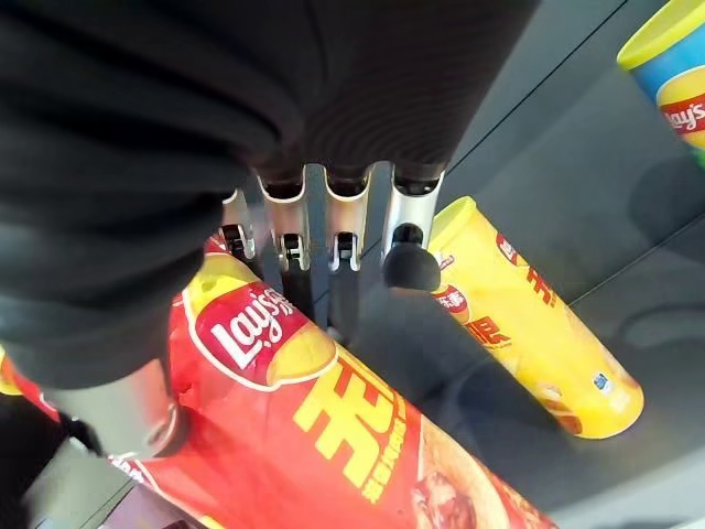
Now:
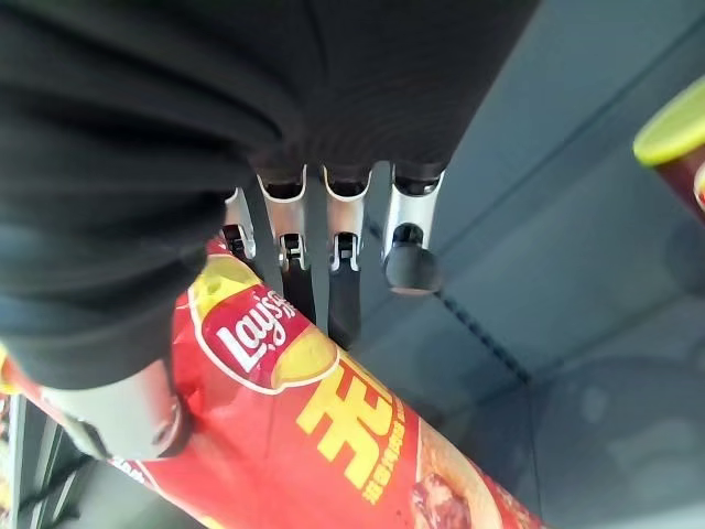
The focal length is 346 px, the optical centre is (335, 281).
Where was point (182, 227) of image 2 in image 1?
on the gripper
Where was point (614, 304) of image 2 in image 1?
hidden
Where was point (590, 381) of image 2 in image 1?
hidden
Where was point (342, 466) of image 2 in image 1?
moved
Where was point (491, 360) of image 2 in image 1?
hidden
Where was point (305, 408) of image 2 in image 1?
moved
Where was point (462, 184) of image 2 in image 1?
hidden
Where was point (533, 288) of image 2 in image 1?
hidden
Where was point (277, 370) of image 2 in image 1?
moved
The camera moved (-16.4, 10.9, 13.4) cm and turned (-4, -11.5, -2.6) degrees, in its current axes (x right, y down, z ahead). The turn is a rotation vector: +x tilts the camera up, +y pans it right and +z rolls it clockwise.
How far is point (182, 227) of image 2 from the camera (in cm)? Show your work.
In image 1: it moves with the camera, so can't triangulate
Depth ≈ 5.7 cm
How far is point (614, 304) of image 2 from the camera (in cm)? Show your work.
In image 1: hidden, so can't triangulate
Depth ≈ 41.9 cm
